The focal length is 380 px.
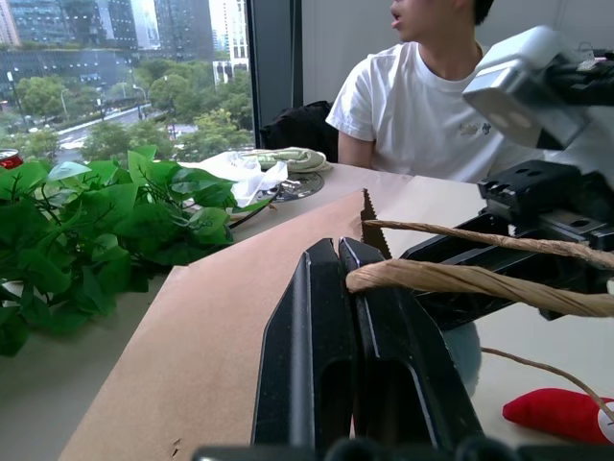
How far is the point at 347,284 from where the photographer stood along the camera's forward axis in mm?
71

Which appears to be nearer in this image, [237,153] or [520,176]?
[520,176]

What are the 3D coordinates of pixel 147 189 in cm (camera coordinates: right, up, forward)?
(-18.4, 5.6, 44.0)

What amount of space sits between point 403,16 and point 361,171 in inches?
13.70

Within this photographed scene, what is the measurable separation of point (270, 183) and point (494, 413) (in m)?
0.45

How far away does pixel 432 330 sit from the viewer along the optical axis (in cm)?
6.4

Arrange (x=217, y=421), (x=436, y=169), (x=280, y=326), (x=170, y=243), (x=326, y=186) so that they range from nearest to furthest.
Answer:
1. (x=280, y=326)
2. (x=217, y=421)
3. (x=170, y=243)
4. (x=326, y=186)
5. (x=436, y=169)

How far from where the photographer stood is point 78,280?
35.1 centimetres

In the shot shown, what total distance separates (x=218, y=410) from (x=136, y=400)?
45 millimetres

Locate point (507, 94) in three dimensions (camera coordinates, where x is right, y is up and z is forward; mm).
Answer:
(74, 53, 137)

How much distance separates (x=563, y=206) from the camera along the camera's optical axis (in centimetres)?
14.6

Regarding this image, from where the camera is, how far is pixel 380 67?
2.851 ft

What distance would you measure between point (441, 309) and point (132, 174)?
1.322 ft

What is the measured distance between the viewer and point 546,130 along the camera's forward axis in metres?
0.14

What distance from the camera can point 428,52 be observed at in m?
0.84

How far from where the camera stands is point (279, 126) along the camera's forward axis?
1.01 m

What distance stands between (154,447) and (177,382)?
24 millimetres

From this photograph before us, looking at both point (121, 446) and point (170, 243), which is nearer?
point (121, 446)

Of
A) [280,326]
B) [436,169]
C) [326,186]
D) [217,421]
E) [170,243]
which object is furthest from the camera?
[436,169]

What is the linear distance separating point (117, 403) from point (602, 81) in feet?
0.70

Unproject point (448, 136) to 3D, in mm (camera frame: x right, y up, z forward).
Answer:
(325, 230, 859)

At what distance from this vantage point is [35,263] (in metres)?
0.32

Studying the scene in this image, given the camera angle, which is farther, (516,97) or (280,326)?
(516,97)
